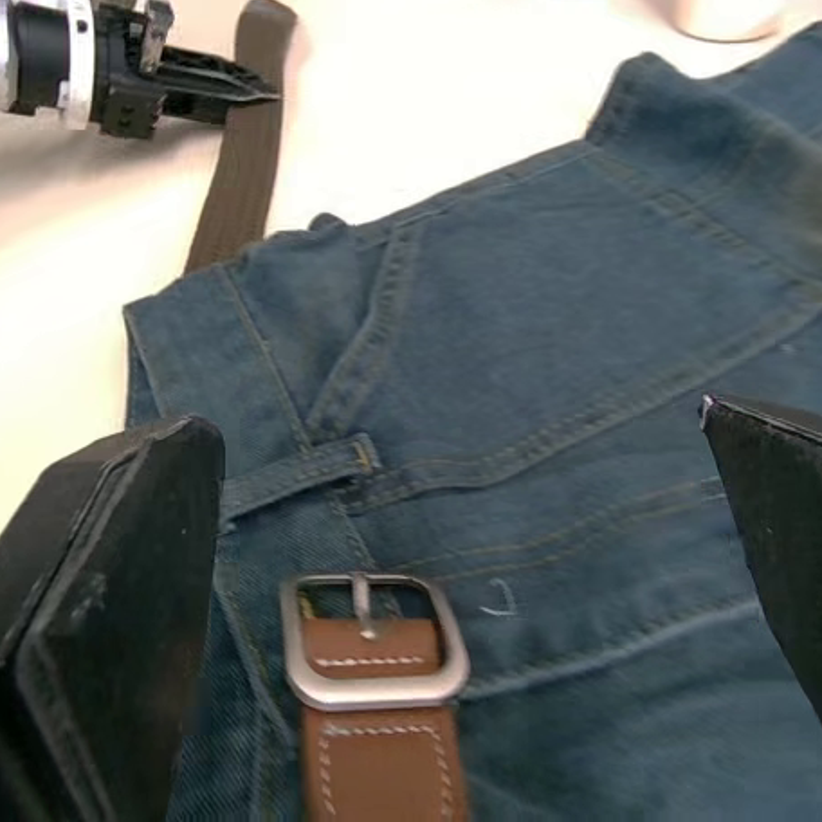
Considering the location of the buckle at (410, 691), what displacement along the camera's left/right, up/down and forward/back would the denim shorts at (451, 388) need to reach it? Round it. 0.01 meters to the left, 0.06 meters down, 0.11 meters back.
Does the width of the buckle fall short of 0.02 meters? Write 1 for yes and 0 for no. 0
